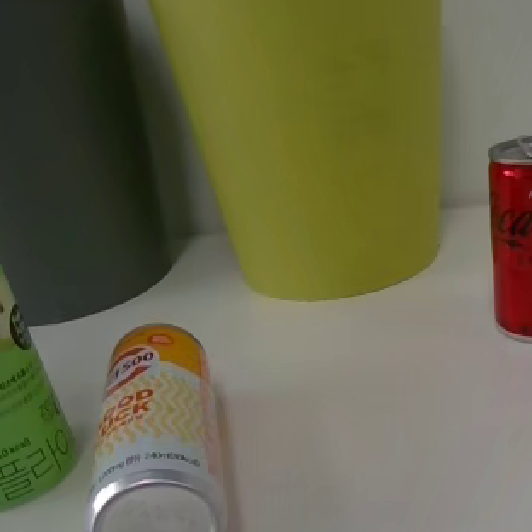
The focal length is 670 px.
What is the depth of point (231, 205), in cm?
46.2
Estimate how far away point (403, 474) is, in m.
0.300
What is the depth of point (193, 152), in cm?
59.0
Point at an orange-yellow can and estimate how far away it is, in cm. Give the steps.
Position in the image: (156, 476)
Endpoints: (96, 448), (219, 448)
Apparent size = 219 - 96 = 123 px
Physical size: about 4.9 cm
Distance from the camera = focal length * physical size / apparent size = 670 * 4.9 / 123 = 26.7 cm
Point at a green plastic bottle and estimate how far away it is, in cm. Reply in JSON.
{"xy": [2, 427], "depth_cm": 29.9}
